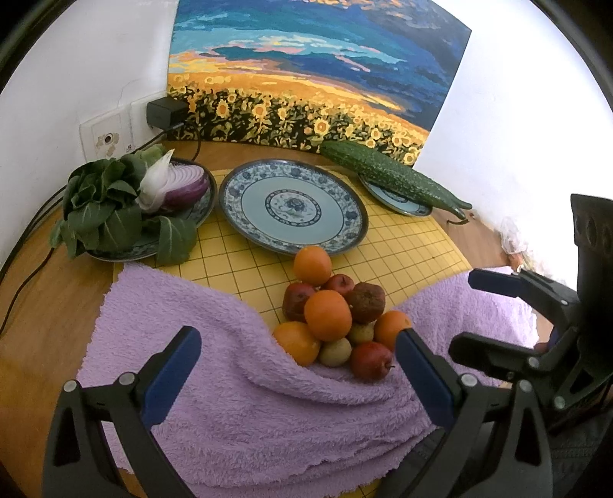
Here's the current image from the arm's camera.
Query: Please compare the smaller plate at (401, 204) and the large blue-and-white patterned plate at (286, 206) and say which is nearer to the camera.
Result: large blue-and-white patterned plate
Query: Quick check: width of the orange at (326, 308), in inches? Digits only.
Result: 1.1
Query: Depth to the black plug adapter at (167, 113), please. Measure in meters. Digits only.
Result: 0.259
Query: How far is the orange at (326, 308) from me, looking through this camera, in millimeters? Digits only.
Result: 144
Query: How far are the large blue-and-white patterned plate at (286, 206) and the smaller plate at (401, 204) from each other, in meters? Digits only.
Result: 0.203
